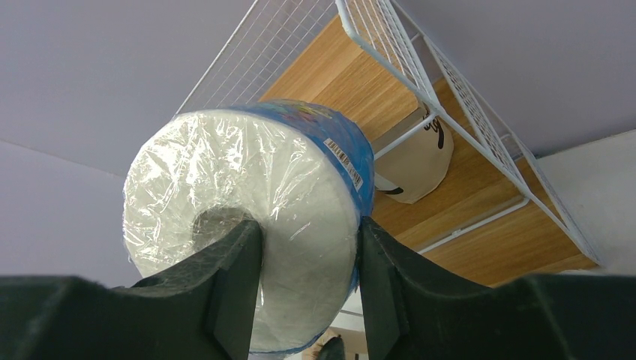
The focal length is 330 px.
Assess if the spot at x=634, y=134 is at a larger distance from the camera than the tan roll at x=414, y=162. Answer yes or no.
yes
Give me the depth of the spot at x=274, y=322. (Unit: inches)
Somewhere near 5.5 inches.
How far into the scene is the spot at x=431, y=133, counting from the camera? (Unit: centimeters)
Close to 32.2 centimeters.
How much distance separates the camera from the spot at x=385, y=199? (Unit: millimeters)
404 millimeters from the camera.
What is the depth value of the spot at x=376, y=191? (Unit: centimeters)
Close to 42.0 centimeters.
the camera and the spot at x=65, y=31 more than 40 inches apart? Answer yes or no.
no
